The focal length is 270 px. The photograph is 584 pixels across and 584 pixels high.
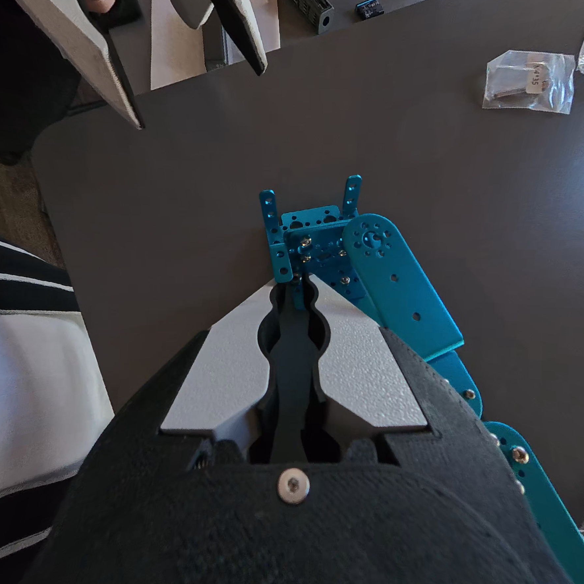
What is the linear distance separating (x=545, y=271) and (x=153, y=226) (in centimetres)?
25.1

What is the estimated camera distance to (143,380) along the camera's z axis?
0.153m

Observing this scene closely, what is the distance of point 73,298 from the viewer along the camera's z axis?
0.835 ft

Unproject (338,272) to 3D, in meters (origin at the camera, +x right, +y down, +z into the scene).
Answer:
(0.028, -0.011, 0.157)

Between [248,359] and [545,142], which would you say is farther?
[545,142]

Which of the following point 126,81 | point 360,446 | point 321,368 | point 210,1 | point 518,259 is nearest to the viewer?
point 360,446

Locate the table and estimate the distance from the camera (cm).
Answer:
(509, 183), 17.8 cm

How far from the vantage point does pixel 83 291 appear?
0.529ft

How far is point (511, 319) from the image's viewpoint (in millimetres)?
161

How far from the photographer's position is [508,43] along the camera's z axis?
7.74 inches

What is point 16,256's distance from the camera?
0.220 meters

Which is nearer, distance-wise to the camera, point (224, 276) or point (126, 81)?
point (126, 81)

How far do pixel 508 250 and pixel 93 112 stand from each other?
0.937 ft

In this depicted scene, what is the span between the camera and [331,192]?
0.575 ft

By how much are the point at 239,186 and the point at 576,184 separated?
0.226 metres

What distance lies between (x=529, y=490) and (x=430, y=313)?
2.48 inches

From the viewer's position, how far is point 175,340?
6.19 inches

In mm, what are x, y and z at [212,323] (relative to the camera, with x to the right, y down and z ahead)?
(-48, 20, 159)
